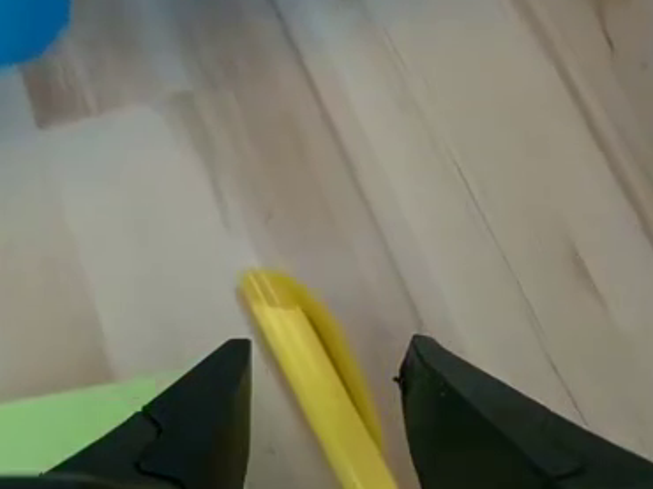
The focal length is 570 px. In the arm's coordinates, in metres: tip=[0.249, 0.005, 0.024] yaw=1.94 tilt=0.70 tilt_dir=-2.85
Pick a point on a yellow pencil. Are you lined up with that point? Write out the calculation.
Yellow pencil: pixel (322, 389)
Spot straight below the gripper: (311, 382)
Gap right in the picture ≈ 0.002 m
Gap up in the picture ≈ -0.002 m
Picture right, in the arm's axes = (cos(yaw), sin(yaw)) = (cos(1.94), sin(1.94)) = (-0.361, 0.933)
Picture up, in the arm's axes = (-sin(yaw), cos(yaw)) = (-0.933, -0.361)
Move = gap right × picture right + gap up × picture up = 0.002 × (-0.361, 0.933) + (-0.002) × (-0.933, -0.361) = (0.001, 0.003) m
Target = tip + move = (0.249, 0.005) + (0.001, 0.003) = (0.250, 0.008) m
Length of the move = √(0.001² + 0.003²) = 0.003 m
Lined up (within 0.02 m)? 0.003 < 0.02, so yes
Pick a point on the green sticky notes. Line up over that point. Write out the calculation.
Green sticky notes: pixel (41, 431)
Spot straight below the gripper: (311, 382)
Gap right in the picture ≈ -0.063 m
Gap up in the picture ≈ -0.012 m
Picture right, in the arm's axes = (cos(yaw), sin(yaw)) = (cos(1.94), sin(1.94)) = (-0.361, 0.933)
Picture up, in the arm's axes = (-sin(yaw), cos(yaw)) = (-0.933, -0.361)
Move = gap right × picture right + gap up × picture up = -0.063 × (-0.361, 0.933) + (-0.012) × (-0.933, -0.361) = (0.034, -0.054) m
Target = tip + move = (0.249, 0.005) + (0.034, -0.054) = (0.283, -0.049) m
Length of the move = √(0.034² + (-0.054)²) = 0.064 m
Lined up to begin with (within 0.02 m)? 0.064 ≥ 0.02, so no
